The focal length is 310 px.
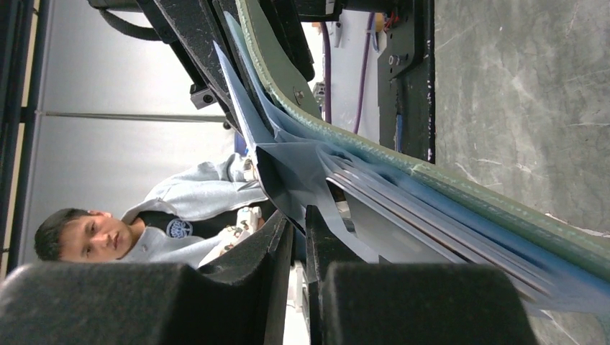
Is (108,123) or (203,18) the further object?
(108,123)

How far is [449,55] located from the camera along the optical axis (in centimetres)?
25.8

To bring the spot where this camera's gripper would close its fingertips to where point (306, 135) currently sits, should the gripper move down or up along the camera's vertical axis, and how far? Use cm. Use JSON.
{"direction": "up", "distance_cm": 3.0}

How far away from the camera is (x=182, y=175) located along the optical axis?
120.9 cm

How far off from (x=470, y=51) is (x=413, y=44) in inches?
3.12

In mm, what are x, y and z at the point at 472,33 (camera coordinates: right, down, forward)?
(120, -102, 229)

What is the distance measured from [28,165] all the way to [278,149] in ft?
10.87

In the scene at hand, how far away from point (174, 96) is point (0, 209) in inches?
59.93

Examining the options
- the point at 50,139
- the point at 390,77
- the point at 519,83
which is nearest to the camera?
the point at 519,83

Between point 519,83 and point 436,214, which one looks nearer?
point 436,214

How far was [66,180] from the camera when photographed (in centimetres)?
254.1

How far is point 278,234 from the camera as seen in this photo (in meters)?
0.10

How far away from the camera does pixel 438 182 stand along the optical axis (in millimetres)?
80

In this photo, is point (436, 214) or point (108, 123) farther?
point (108, 123)

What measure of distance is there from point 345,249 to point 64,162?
10.526ft

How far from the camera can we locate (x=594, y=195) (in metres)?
0.14

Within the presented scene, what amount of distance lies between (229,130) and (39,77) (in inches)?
64.11

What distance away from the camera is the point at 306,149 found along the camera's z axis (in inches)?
3.86

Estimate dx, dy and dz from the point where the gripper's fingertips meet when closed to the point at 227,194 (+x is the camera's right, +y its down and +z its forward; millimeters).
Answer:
(-295, 66, 983)

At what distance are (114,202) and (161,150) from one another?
1.853 ft

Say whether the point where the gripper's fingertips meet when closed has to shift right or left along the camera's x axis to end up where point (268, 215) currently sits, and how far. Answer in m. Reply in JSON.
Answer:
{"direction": "left", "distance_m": 0.145}

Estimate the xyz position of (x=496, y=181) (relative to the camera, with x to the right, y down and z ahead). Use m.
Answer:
(0.122, 0.007, 0.203)

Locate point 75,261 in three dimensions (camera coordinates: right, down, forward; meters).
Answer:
(-0.702, 0.270, 0.923)

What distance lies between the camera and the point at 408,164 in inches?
3.30

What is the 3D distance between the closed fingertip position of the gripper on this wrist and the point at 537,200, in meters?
0.13

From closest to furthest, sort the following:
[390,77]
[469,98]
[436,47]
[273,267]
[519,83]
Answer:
[273,267]
[519,83]
[469,98]
[436,47]
[390,77]

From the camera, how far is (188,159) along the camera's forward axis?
2643mm
